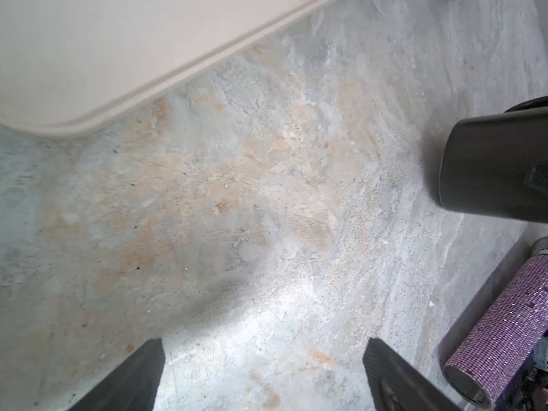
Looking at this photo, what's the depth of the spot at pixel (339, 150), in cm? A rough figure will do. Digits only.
18
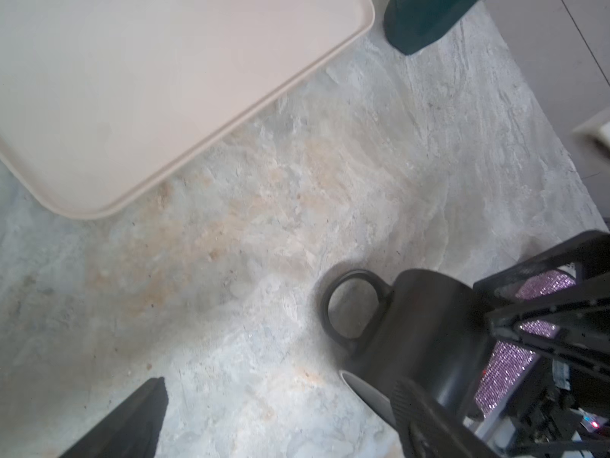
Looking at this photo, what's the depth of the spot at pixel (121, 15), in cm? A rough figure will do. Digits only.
21
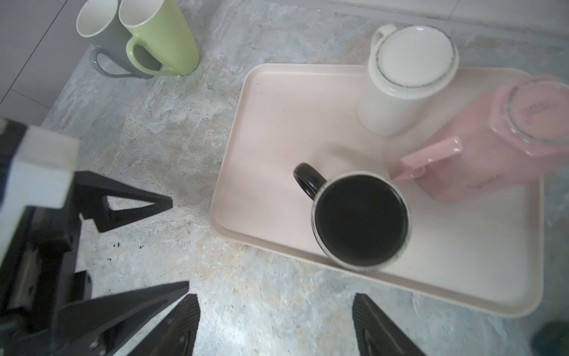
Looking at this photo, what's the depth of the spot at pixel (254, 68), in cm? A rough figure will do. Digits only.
36
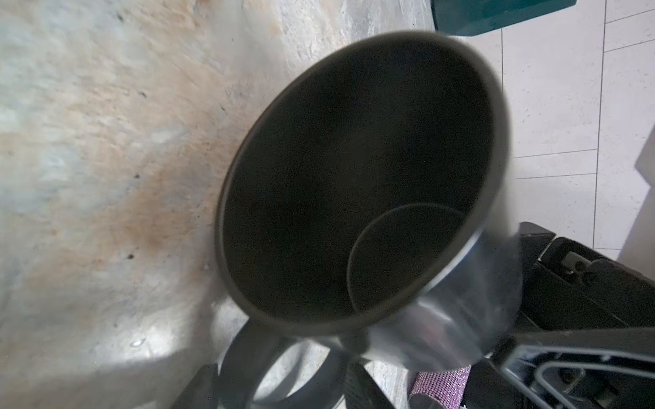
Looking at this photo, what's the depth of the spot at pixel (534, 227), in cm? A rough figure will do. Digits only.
22
